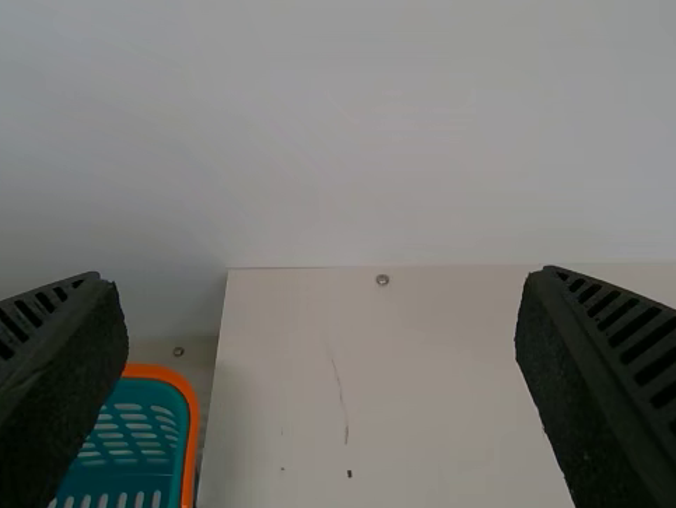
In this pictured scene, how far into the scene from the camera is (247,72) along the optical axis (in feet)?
1.396

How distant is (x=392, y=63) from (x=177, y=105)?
0.587ft

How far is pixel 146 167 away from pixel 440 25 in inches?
11.17

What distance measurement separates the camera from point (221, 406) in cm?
51.4

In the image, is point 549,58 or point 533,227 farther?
point 533,227

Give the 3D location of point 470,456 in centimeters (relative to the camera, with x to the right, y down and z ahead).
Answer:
(11.8, 17.9, 48.1)

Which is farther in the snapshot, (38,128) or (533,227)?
(533,227)

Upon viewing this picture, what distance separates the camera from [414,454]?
483 millimetres

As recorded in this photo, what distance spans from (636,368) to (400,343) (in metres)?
0.477

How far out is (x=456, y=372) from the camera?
1.746 feet

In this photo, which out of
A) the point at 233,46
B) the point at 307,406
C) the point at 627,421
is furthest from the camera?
the point at 307,406

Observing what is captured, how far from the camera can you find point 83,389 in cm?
9.9

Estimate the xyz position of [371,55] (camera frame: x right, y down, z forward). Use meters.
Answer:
(0.026, -0.153, 0.415)

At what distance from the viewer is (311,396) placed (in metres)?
0.518

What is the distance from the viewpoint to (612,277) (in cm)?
60.4

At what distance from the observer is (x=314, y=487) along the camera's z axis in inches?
18.38

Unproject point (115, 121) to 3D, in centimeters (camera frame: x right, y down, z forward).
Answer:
(-18.6, -11.1, 45.9)

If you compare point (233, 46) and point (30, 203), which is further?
point (30, 203)

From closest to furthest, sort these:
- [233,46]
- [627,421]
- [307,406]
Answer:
[627,421]
[233,46]
[307,406]

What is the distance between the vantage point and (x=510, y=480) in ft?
1.535

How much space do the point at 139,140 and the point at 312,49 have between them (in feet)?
0.573

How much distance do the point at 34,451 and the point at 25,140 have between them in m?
0.466

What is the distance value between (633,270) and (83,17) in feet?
1.956
